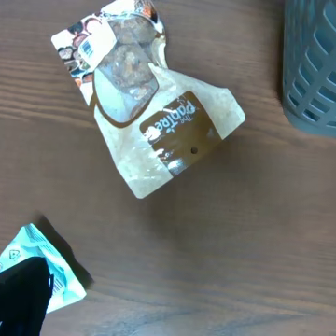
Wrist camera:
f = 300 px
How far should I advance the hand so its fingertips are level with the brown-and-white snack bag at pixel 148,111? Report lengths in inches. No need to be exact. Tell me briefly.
Roughly 10 inches ahead of the tips.
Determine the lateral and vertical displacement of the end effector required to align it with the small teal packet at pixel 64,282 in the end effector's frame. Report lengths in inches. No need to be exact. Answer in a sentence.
The move is 5 inches left and 5 inches down.
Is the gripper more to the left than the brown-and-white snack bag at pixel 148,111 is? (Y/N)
N
